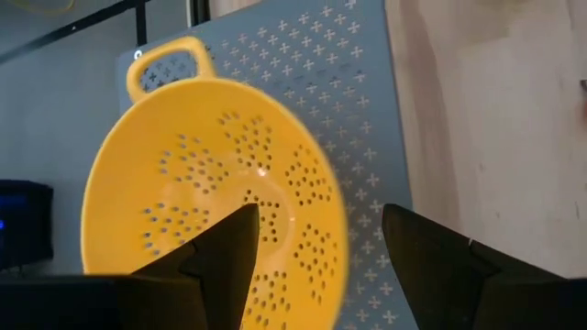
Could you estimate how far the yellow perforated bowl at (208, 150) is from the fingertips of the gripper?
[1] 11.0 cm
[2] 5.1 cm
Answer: 1
